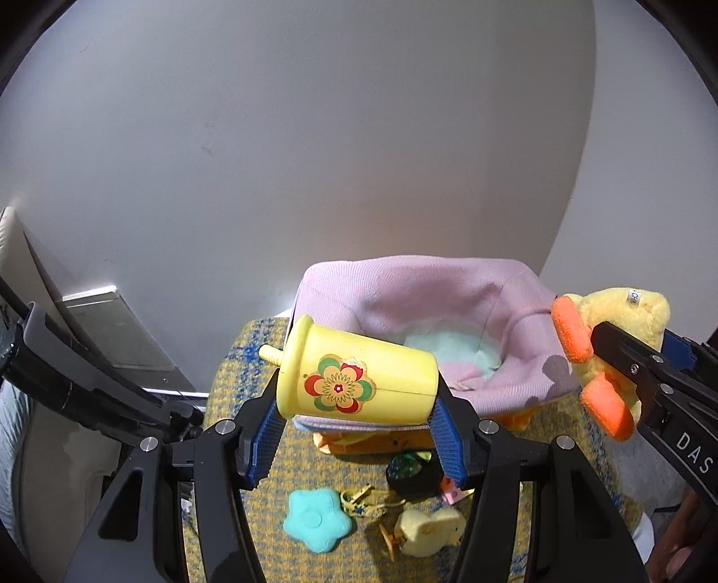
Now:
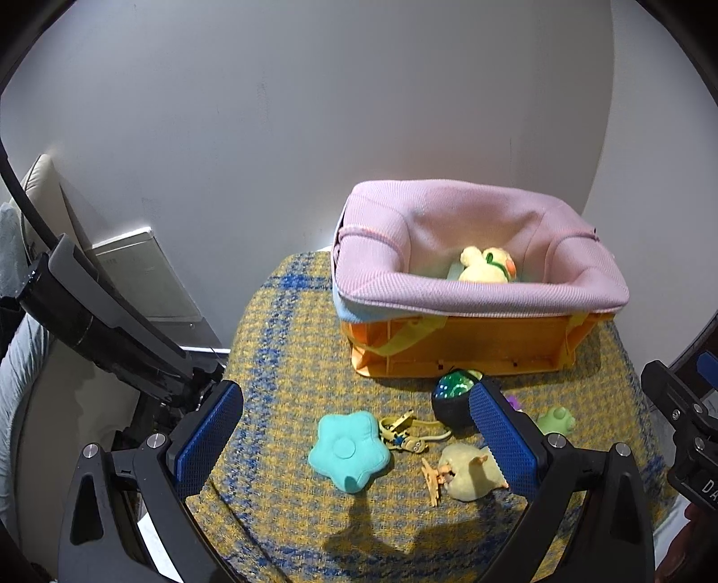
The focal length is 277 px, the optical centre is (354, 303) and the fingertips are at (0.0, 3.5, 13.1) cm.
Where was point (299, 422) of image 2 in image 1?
[272, 494]
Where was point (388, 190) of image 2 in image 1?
[339, 277]
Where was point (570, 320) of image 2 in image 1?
[515, 414]
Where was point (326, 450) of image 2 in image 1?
[297, 520]
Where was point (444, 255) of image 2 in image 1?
[399, 331]
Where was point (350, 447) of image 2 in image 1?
[317, 518]
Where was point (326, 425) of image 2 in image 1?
[295, 500]
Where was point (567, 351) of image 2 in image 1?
[516, 426]
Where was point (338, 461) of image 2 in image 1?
[308, 529]
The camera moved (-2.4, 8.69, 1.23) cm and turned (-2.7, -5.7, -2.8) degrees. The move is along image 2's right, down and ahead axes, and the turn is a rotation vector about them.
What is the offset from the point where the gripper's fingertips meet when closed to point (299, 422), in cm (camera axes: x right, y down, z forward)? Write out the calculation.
In image 1: (272, 494)
Lens distortion: too large to triangulate
Estimated depth ≈ 27.3 cm
Right of the camera ≈ -5.9 cm
Down from the camera ≈ 12.7 cm
From the fingertips = (right, down, depth) − fingertips = (-5.9, 12.7, 27.3) − (0.0, 3.5, 13.1) = (-5.9, 9.2, 14.2) cm
Would the fingertips close on that exact spot? no
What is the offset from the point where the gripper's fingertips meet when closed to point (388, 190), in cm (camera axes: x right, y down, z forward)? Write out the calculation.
In image 1: (339, 277)
Lens distortion: too large to triangulate
Estimated depth ≈ 30.4 cm
Right of the camera ≈ 4.0 cm
Down from the camera ≈ -13.3 cm
From the fingertips = (right, down, depth) − fingertips = (4.0, -13.3, 30.4) − (0.0, 3.5, 13.1) = (4.0, -16.8, 17.3) cm
Would the fingertips close on that exact spot? no
